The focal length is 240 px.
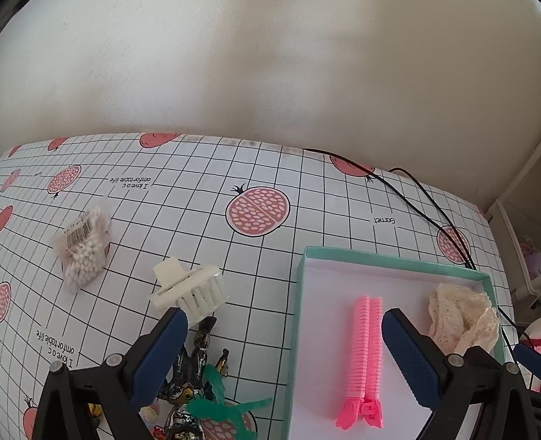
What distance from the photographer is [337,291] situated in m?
0.191

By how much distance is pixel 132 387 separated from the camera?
0.168 ft

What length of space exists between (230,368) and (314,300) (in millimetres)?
88

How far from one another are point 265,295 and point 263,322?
2.3 centimetres

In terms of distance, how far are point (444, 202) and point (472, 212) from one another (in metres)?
0.073

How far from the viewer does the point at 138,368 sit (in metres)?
0.058

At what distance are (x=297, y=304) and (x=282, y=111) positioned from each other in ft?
0.981

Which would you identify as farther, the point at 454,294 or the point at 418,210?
the point at 418,210

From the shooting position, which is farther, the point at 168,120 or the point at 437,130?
the point at 168,120

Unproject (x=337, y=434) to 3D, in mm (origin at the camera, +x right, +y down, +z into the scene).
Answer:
(48, 157, 116)

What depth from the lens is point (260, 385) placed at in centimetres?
14.4

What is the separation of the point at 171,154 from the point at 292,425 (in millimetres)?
332

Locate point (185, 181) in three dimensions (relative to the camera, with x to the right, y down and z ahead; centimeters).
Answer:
(-10.0, -4.7, 26.8)

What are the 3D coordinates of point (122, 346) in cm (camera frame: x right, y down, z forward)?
(-12.5, 10.0, 14.8)

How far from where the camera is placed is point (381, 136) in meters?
0.342

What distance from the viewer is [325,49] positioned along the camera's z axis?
263mm

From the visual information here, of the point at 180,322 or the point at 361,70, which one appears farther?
the point at 361,70

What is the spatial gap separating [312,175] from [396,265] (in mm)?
150

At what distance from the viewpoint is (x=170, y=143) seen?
31.4 cm

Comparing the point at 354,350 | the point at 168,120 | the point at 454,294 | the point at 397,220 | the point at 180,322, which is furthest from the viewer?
the point at 168,120

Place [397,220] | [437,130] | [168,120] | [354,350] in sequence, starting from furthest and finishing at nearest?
[168,120] > [437,130] > [397,220] > [354,350]

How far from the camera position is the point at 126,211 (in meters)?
0.234

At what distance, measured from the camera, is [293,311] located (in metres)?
0.183
